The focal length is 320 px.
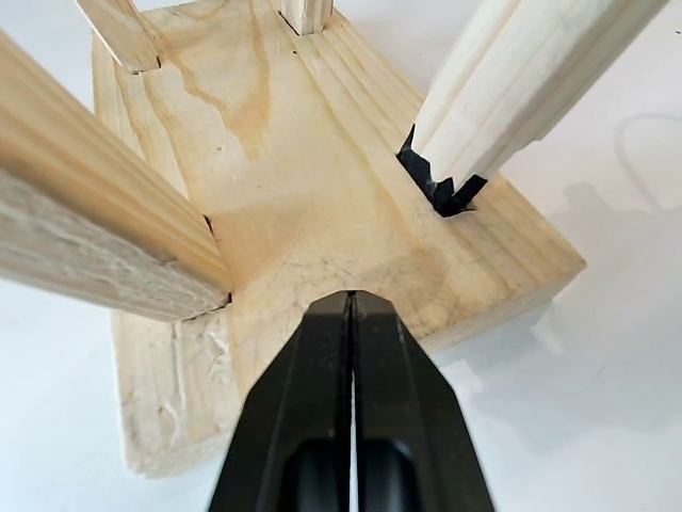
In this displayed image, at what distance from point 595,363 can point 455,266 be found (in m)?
0.066

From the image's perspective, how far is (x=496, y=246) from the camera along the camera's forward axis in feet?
0.353

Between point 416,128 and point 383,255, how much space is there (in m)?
0.050

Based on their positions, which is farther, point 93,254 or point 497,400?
point 497,400

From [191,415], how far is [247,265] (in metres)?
0.048

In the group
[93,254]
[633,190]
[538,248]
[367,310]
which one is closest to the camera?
[93,254]

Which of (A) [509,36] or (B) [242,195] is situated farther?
(B) [242,195]

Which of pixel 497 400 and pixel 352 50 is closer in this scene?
pixel 497 400

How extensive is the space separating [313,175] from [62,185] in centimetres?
8.9

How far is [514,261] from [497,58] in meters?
0.058

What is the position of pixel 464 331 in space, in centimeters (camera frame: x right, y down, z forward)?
(3.7, 1.7, 10.3)

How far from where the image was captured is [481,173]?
4.22 inches

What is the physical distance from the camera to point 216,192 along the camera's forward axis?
4.91 inches

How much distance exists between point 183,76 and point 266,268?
0.396 feet

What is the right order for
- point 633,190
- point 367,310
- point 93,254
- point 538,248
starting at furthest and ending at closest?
point 633,190
point 538,248
point 367,310
point 93,254

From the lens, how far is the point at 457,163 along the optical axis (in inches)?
4.27

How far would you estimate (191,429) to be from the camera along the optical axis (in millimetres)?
87

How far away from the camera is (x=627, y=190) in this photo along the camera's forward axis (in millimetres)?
156

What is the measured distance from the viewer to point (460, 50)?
8.9 cm

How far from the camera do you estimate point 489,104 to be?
8.9cm

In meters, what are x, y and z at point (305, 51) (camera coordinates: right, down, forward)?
(-0.023, -0.121, 0.172)

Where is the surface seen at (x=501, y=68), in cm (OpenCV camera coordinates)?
(3.8, -5.3, 8.1)

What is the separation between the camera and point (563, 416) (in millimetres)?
107
